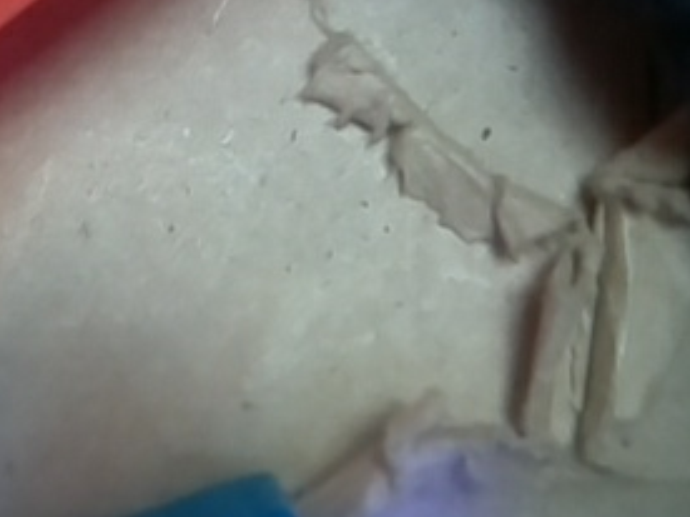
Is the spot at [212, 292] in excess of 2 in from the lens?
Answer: Yes
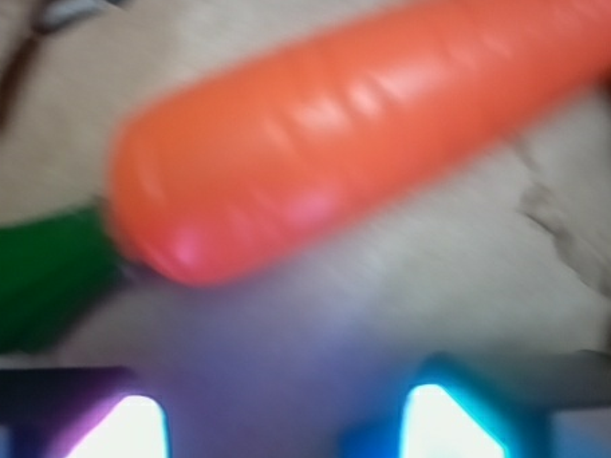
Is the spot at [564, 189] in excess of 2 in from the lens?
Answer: Yes
